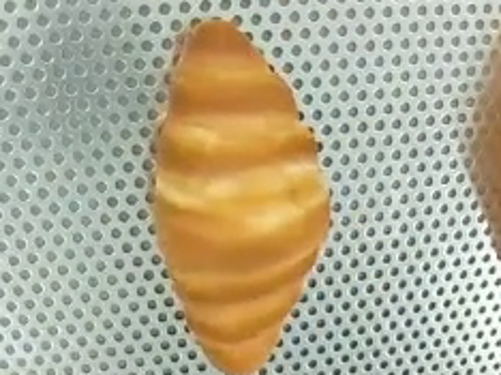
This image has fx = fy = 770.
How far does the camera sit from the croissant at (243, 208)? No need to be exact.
about 28 cm
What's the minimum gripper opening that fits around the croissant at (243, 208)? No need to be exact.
about 6 cm
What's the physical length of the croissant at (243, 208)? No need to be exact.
about 13 cm
